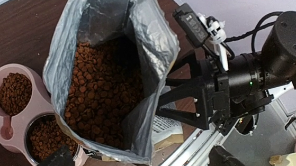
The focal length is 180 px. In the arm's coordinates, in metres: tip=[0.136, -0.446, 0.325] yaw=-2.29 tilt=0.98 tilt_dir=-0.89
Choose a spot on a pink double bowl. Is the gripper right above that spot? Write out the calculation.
Pink double bowl: pixel (5, 131)
Spot straight below the gripper: (107, 158)
Error right in the image ≈ -0.230 m
Error up in the image ≈ 0.019 m
Image right, in the arm's axes = (cos(yaw), sin(yaw)) = (cos(-2.29), sin(-2.29)) = (-0.659, -0.752)
Image up, in the arm's axes = (-sin(yaw), cos(yaw)) = (0.752, -0.659)
Move = error right * image right + error up * image up = -0.230 * (-0.659, -0.752) + 0.019 * (0.752, -0.659) = (0.166, 0.160) m
New position = tip + move = (0.136, -0.446) + (0.166, 0.160) = (0.302, -0.286) m
Length of the move = sqrt(0.166^2 + 0.160^2) = 0.231 m
Lined up (within 0.02 m)? 0.231 >= 0.02, so no
